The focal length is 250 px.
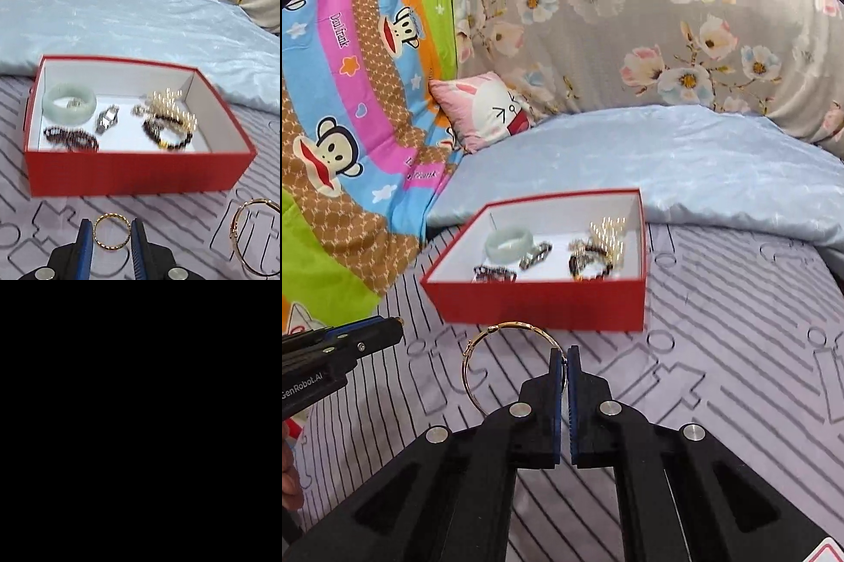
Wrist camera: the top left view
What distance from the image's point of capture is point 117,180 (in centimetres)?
23.2

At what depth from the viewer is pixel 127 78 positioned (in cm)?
36.3

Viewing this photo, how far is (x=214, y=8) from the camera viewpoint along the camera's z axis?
0.924 meters

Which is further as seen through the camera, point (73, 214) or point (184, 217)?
point (184, 217)

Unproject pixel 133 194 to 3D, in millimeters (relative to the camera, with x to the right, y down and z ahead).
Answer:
(-6, 55, 253)

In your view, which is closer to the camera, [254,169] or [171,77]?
[254,169]

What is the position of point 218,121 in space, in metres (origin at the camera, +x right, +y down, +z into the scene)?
(0.104, -0.025, 0.324)

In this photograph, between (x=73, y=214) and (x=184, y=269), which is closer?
(x=184, y=269)

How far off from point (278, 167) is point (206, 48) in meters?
0.330

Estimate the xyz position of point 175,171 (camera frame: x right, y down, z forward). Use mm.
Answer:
(34, 30, 239)

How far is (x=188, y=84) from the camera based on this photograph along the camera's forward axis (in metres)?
0.392

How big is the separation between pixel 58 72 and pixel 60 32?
156 millimetres

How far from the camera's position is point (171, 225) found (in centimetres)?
24.1

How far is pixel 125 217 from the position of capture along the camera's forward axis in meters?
0.236

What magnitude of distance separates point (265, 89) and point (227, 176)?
317mm

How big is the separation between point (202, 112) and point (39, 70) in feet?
0.757

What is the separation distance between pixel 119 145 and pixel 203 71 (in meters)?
0.233

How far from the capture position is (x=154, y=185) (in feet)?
0.816

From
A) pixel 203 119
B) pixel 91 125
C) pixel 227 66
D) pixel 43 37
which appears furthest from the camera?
pixel 227 66

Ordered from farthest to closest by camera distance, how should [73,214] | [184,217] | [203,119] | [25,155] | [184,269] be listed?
[203,119] > [184,217] > [73,214] > [25,155] > [184,269]

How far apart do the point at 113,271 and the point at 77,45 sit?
361 millimetres

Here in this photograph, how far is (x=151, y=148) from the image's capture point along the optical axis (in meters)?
0.315

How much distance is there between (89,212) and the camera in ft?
0.754
